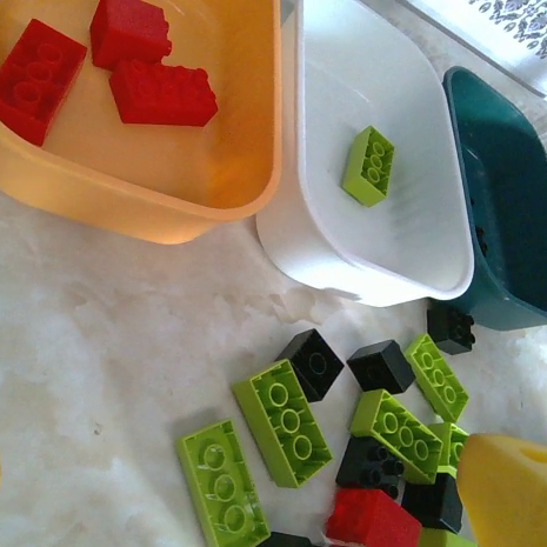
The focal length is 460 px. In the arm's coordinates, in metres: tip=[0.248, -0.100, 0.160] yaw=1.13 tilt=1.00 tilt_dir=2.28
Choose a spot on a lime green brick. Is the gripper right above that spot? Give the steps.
Lime green brick: pixel (272, 399)
Where the gripper would land: (51, 473)
Offset right in the image ~ 0.108 m
Offset up in the image ~ 0.040 m
Image right, in the arm's axes = (cos(yaw), sin(yaw)) = (cos(1.13), sin(1.13)) = (0.427, 0.904)
Image up, in the arm's axes = (-sin(yaw), cos(yaw)) = (-0.904, 0.427)
Move = offset right * image right + offset up * image up = 0.108 * (0.427, 0.904) + 0.040 * (-0.904, 0.427) = (0.010, 0.115) m
Goal = tip + move = (0.248, -0.100) + (0.010, 0.115) = (0.258, 0.015) m
Distance to move = sqrt(0.010**2 + 0.115**2) = 0.115 m
Lined up (within 0.02 m)? 0.115 >= 0.02, so no
